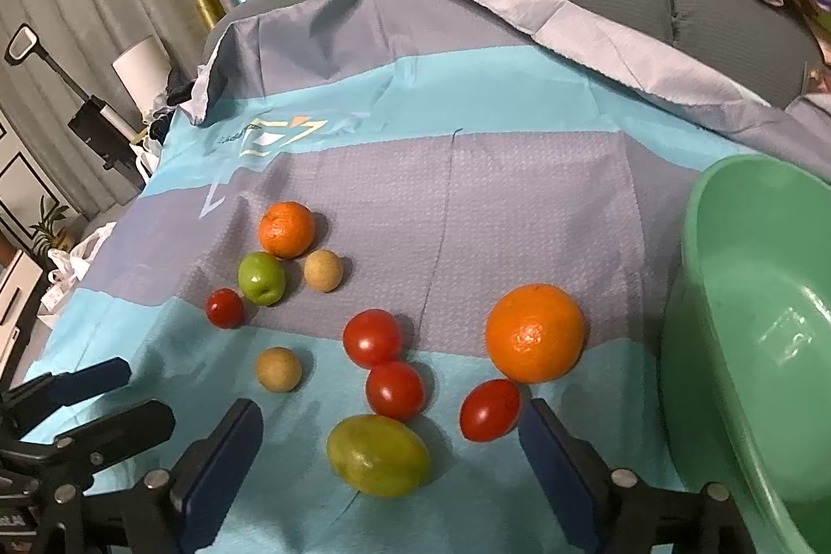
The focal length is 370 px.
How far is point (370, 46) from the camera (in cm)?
41.1
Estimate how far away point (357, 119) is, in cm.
36.2
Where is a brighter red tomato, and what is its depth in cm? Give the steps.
Pixel: (392, 388)
Opposite edges: (365, 391), (424, 391)
Apparent size = 424 - 365 = 59 px
Real size ~ 2.7 cm
Depth = focal length * real size / apparent size = 370 * 2.7 / 59 = 16.9 cm
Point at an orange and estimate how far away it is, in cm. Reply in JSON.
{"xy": [537, 326], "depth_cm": 14.0}
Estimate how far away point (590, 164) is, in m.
0.204
